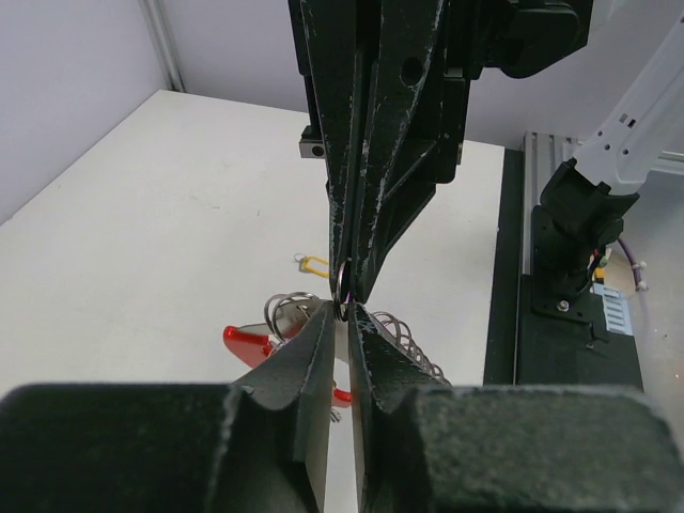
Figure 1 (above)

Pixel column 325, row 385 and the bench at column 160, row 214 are 58.9 cm apart.
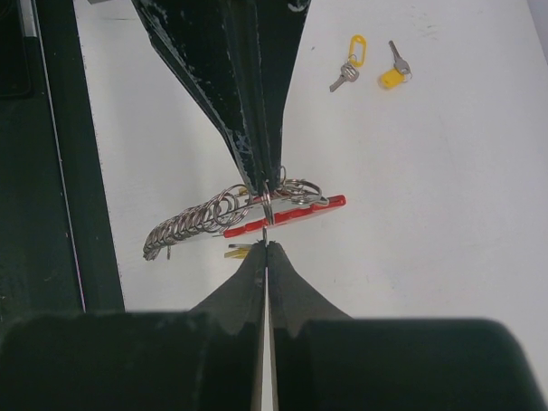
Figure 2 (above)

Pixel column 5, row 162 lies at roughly 32.5 cm from the camera.
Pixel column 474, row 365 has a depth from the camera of 3.0 cm.
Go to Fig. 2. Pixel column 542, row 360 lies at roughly 48.3 cm from the camera.
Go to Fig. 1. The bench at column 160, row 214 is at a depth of 62.6 cm.
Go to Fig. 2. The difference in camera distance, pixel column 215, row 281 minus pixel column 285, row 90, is 25.2 cm.
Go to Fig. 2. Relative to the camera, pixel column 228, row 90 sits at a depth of 11.0 cm.
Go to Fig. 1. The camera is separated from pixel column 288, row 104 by 86.1 cm.
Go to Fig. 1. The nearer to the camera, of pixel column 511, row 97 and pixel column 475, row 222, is pixel column 475, row 222.
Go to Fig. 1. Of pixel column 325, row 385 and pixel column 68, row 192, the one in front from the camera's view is pixel column 325, row 385.
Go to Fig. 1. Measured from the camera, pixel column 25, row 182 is 63.2 cm away.
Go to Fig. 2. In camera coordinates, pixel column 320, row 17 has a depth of 47.0 cm.
